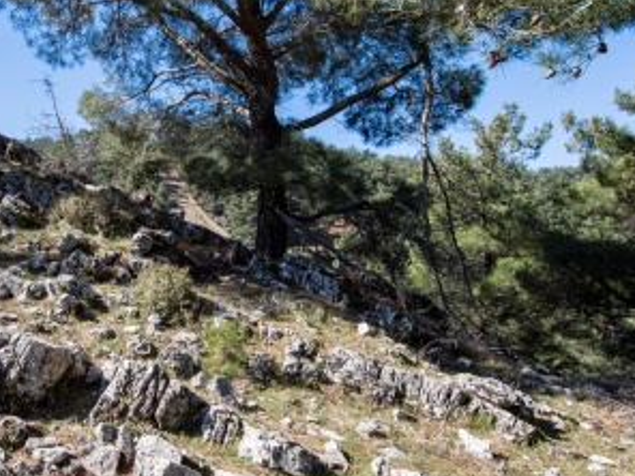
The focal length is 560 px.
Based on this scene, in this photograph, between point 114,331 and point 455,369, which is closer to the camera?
point 114,331

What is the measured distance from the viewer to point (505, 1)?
3977 mm

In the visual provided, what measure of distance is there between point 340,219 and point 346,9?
6394 millimetres

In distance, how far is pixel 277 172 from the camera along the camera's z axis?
776 cm

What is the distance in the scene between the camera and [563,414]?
622cm

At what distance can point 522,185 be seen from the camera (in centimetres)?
1470

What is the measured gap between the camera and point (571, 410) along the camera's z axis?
21.4ft

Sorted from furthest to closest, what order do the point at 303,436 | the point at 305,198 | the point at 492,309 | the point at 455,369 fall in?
the point at 492,309 > the point at 305,198 > the point at 455,369 > the point at 303,436

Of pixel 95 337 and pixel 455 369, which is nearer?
pixel 95 337

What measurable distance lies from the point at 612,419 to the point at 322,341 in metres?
2.97

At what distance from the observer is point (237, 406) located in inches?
177

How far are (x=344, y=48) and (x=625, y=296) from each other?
7.31 meters

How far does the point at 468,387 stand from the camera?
5571 millimetres

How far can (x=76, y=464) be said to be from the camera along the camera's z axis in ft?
10.5

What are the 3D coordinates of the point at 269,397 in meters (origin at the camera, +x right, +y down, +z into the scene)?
(-0.45, 1.36, 4.82)

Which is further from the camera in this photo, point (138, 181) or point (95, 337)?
point (138, 181)

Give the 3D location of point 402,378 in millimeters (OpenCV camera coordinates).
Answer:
(699, 1288, 5494)

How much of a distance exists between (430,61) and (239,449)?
5931mm

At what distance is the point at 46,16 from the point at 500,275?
9.58 m

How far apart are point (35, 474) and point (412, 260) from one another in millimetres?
12360

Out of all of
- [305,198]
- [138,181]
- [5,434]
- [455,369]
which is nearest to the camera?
[5,434]

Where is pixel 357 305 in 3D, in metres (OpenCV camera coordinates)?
(0.44, 0.91, 7.94)

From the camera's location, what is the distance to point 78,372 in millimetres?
4043
